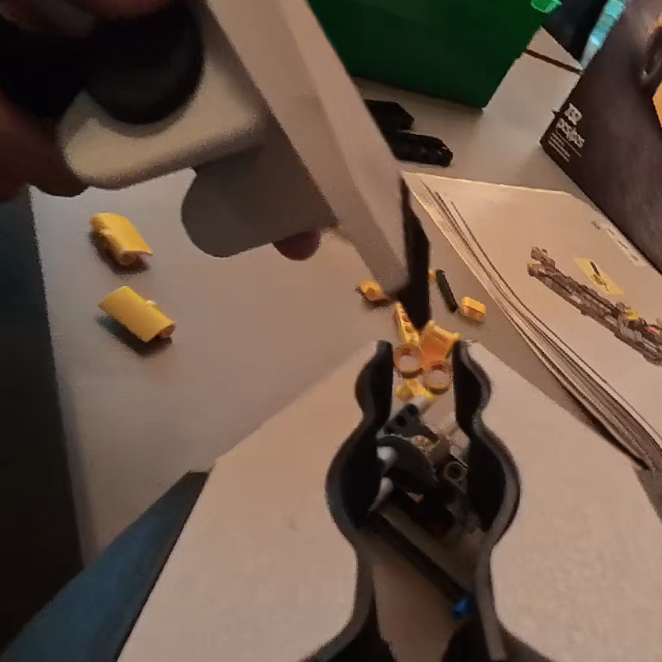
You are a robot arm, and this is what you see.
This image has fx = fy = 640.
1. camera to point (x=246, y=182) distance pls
18.7 cm.
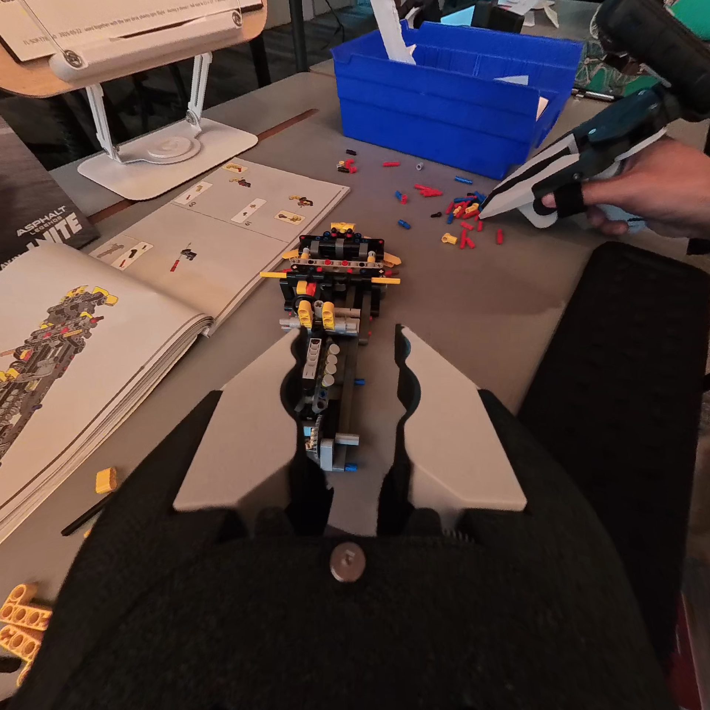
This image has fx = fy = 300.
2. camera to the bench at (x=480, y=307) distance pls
28.4 cm.
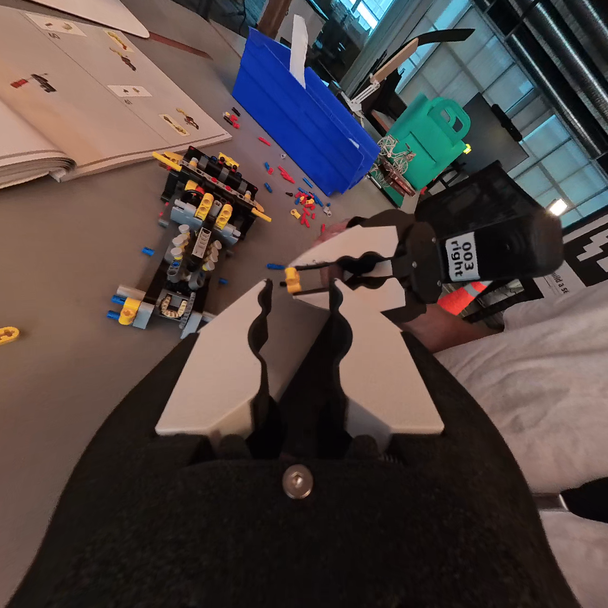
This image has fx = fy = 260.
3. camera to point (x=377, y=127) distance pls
236.6 cm.
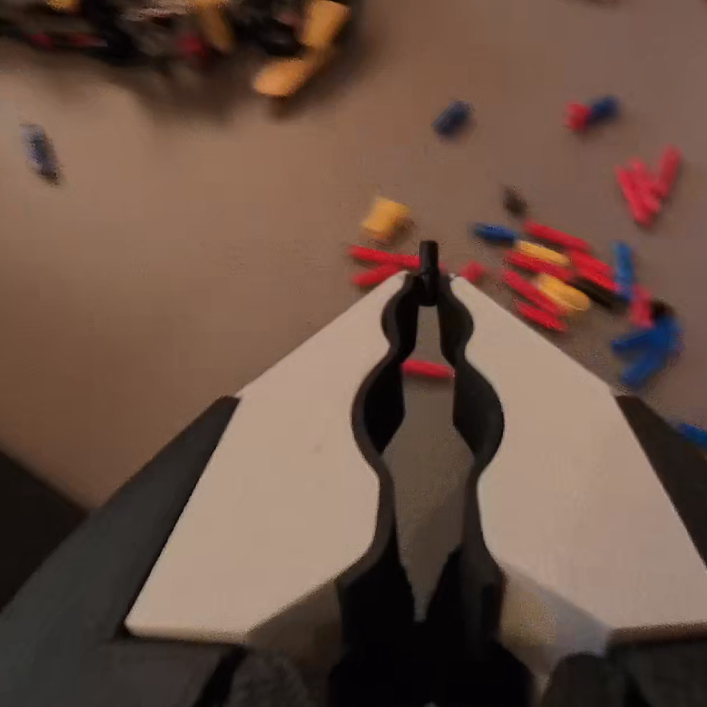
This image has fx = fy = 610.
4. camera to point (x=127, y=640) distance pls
6.7 cm.
